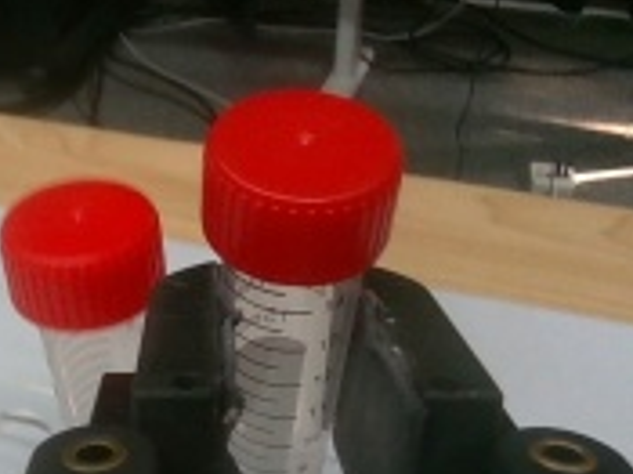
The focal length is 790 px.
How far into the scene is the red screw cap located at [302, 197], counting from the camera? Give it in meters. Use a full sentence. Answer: The range from the camera to the red screw cap located at [302, 197] is 0.064 m.
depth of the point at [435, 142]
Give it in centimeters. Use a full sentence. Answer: Measured from the camera, the point at [435, 142] is 153.5 cm away.
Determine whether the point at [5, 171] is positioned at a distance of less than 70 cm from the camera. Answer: yes
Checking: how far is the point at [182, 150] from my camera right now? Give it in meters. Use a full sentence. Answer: The z-distance from the camera to the point at [182, 150] is 0.384 m.
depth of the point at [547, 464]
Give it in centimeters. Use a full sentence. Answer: In camera coordinates, the point at [547, 464] has a depth of 7.0 cm.
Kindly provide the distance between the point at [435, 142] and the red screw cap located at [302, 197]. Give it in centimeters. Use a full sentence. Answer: A string stretched from the point at [435, 142] to the red screw cap located at [302, 197] would measure 149.6 cm.
